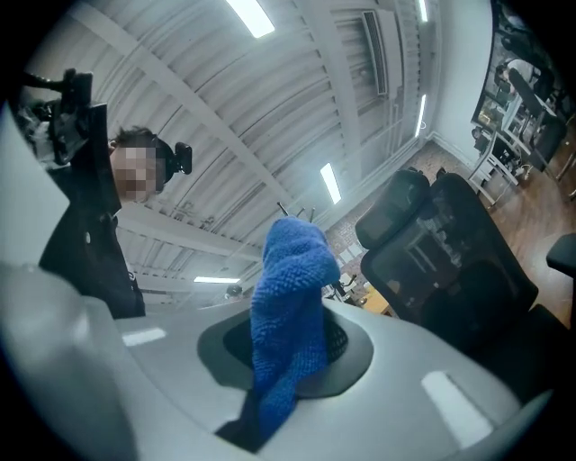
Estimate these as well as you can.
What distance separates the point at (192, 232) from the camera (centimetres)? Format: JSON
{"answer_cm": 201.3}
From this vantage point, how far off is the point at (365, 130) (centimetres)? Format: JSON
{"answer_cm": 212.5}
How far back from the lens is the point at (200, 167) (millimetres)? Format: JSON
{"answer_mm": 1498}
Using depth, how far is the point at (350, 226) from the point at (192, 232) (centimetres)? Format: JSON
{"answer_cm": 338.2}
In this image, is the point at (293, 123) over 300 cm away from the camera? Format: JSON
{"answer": false}
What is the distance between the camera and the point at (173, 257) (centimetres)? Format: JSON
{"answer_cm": 229.6}
